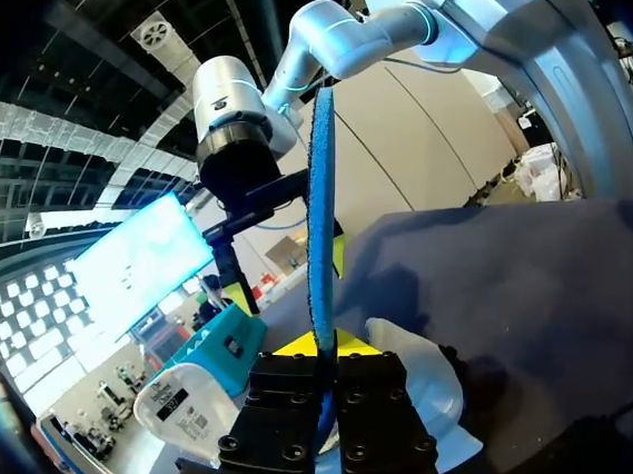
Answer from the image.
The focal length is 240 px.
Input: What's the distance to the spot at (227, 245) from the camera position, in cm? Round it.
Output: 23 centimeters
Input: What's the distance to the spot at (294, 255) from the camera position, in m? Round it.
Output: 1.88 meters
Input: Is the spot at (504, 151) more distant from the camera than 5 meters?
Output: no
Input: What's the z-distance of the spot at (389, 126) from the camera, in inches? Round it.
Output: 82 inches
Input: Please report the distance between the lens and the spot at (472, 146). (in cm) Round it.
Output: 205 centimeters
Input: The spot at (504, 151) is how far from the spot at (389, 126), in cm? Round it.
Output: 152 centimeters
